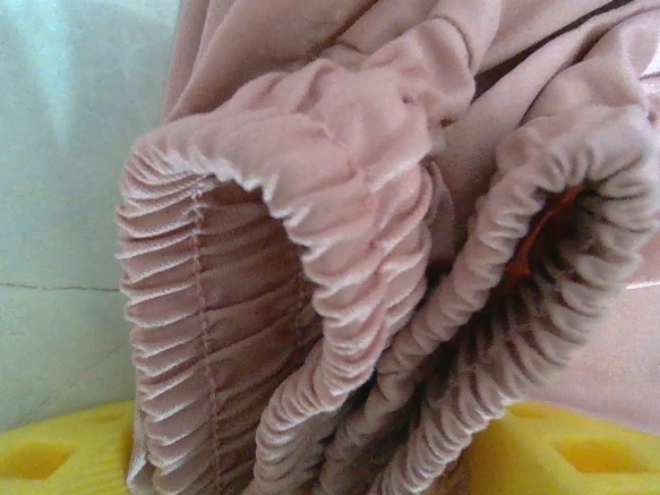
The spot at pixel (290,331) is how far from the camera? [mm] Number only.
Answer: 72
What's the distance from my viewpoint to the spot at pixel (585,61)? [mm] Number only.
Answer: 63
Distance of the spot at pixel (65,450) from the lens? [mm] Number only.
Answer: 67
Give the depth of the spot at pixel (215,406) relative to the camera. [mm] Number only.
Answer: 68
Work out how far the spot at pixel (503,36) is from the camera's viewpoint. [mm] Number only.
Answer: 62
